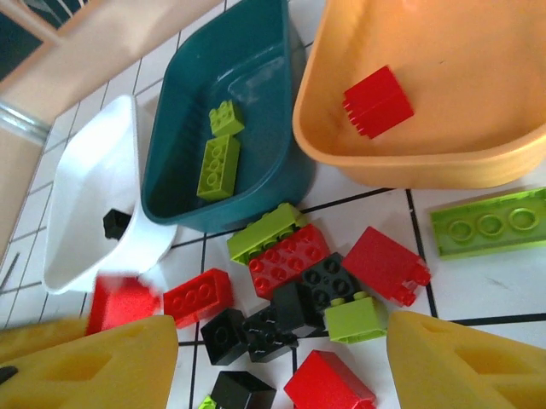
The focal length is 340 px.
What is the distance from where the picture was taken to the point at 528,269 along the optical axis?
0.189 m

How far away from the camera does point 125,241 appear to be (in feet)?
1.012

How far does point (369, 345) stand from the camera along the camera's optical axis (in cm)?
22.0

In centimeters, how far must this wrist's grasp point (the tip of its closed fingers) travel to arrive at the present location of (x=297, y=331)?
14.5

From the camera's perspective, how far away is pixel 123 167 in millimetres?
489

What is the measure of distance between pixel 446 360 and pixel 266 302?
219 millimetres

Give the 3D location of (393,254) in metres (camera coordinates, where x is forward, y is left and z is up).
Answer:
(0.203, -0.073, -0.028)

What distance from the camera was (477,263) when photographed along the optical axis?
20.4cm

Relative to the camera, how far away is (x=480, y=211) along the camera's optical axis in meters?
0.205

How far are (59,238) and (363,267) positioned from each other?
0.370 m

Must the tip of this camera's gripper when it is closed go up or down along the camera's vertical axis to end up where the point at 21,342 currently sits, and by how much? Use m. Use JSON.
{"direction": "down", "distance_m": 0.025}

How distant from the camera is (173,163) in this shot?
0.354 metres

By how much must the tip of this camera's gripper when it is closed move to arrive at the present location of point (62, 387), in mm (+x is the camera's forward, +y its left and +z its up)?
(-35, 39, 3)

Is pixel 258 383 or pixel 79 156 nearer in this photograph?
pixel 258 383

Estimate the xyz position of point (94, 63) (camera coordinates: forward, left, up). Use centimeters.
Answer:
(63.4, 33.9, 27.5)

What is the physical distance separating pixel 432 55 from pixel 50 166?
0.691 m

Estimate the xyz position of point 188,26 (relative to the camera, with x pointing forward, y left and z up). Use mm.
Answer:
(557, 141, 302)

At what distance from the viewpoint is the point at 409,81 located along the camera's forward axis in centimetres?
27.6

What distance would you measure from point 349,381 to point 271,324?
0.216 ft

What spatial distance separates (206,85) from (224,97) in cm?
3.1

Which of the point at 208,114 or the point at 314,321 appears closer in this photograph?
the point at 314,321

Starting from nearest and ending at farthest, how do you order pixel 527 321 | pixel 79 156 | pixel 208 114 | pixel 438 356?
pixel 438 356 < pixel 527 321 < pixel 208 114 < pixel 79 156

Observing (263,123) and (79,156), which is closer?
(263,123)

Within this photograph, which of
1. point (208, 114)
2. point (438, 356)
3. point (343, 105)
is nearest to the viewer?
point (438, 356)

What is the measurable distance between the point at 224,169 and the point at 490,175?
22.1cm

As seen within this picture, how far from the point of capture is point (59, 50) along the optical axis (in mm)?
611

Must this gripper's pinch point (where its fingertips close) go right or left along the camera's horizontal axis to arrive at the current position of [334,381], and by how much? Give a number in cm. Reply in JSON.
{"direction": "right", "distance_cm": 3.4}
